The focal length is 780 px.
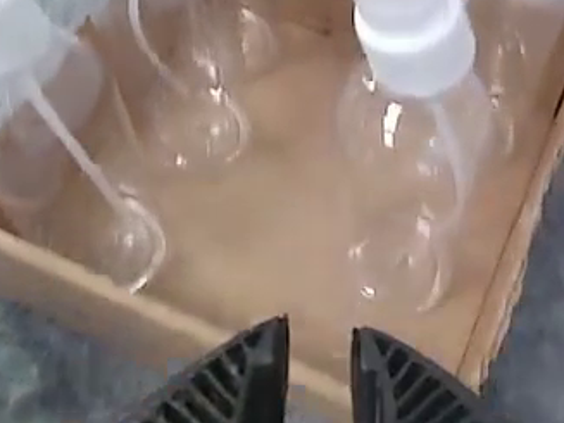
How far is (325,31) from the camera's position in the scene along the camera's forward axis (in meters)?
0.316

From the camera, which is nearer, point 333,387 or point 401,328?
point 333,387

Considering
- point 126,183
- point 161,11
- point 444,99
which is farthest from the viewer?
point 126,183

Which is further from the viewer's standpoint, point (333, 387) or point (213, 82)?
point (213, 82)

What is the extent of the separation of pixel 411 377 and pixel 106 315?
0.132 metres

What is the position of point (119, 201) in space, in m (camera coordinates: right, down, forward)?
(-0.056, -0.004, 0.281)

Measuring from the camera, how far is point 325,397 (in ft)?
0.627

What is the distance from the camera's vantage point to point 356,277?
26.3 centimetres

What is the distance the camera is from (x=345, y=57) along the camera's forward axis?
0.310 meters

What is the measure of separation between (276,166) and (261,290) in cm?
4.9

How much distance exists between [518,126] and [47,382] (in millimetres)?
186

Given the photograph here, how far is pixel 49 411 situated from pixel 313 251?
9.5 centimetres

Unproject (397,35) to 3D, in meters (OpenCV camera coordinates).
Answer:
(0.023, -0.035, 0.152)

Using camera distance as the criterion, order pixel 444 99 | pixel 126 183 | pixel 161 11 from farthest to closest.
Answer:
pixel 126 183
pixel 161 11
pixel 444 99

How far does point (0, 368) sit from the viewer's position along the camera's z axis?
0.258 m

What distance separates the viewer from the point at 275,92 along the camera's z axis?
30.3 cm

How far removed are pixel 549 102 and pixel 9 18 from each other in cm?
19.3

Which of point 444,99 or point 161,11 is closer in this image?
point 444,99

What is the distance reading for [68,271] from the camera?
0.210 meters

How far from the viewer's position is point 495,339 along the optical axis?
7.71 inches

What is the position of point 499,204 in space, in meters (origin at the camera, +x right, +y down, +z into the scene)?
(0.078, -0.002, 0.273)

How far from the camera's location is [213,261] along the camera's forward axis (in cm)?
26.9

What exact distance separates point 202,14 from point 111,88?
5.8 centimetres
